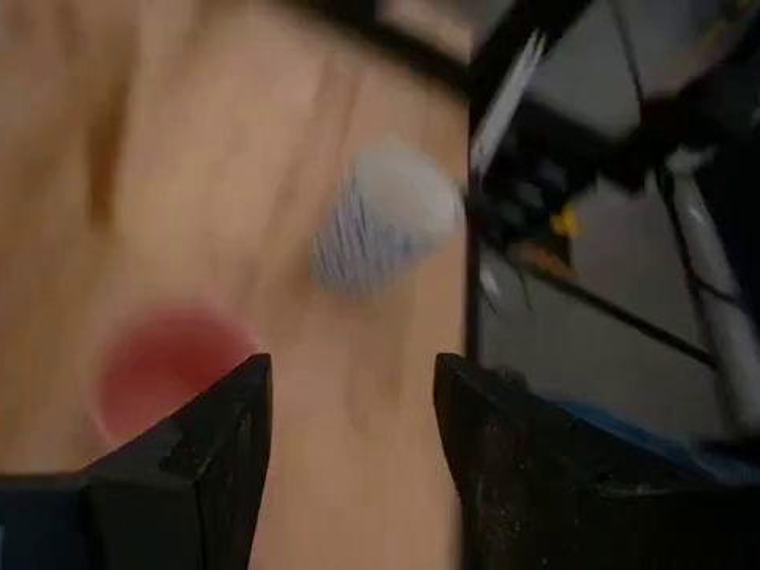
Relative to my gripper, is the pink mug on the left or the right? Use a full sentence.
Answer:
Aligning the TCP with the pink mug requires a shift to the left.
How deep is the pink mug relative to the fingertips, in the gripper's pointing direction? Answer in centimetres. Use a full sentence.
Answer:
In the gripper's forward direction, the gap from the tips to the pink mug measures 14.5 cm.
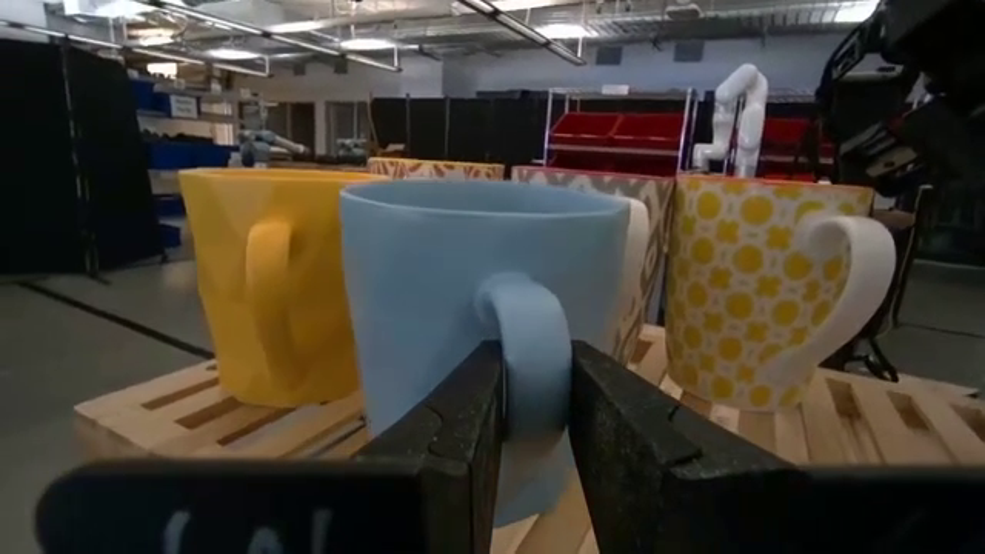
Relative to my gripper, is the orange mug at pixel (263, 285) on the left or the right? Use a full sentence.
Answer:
Aligning the TCP with the orange mug at pixel (263, 285) requires a shift to the left.
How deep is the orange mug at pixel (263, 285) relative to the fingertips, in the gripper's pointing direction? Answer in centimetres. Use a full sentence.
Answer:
In the gripper's forward direction, the gap from the tips to the orange mug at pixel (263, 285) measures 5.9 cm.
